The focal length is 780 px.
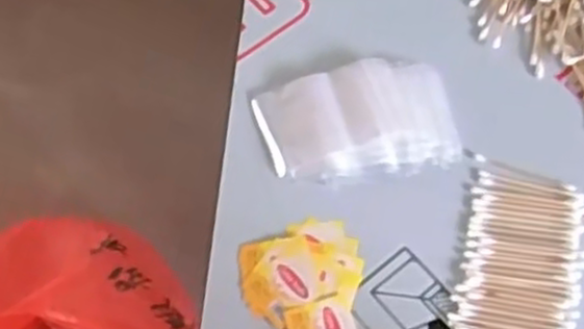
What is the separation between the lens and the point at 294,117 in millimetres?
583

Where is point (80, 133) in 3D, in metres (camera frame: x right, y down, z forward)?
(-0.299, -0.043, 1.087)

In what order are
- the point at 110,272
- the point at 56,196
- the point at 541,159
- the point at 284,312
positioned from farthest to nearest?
the point at 56,196 > the point at 110,272 > the point at 541,159 > the point at 284,312

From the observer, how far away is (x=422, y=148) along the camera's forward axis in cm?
57.7

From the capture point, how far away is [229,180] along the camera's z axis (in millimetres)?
567

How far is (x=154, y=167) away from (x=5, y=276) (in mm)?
371

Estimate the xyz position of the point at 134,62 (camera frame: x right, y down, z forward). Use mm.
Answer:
(-232, -150, 1133)

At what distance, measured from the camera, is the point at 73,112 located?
1.098m

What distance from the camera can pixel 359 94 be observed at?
0.588m

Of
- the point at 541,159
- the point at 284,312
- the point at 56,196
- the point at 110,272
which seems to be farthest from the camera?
the point at 56,196

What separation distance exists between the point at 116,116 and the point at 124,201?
0.127 meters

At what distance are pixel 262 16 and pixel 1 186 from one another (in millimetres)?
581

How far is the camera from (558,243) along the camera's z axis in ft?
1.814

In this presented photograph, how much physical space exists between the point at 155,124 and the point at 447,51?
1.893 feet

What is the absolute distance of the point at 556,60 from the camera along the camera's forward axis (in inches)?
24.33

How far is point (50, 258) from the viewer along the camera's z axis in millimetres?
768

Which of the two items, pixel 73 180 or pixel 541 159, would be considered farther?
pixel 73 180

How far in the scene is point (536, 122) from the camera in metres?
0.596

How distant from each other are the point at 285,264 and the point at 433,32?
22.7cm

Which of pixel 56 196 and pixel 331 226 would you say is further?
pixel 56 196

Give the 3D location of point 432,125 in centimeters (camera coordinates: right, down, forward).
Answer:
(10.2, -2.9, 58.4)

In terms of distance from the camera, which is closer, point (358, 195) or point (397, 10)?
point (358, 195)

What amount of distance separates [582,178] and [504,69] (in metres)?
0.100
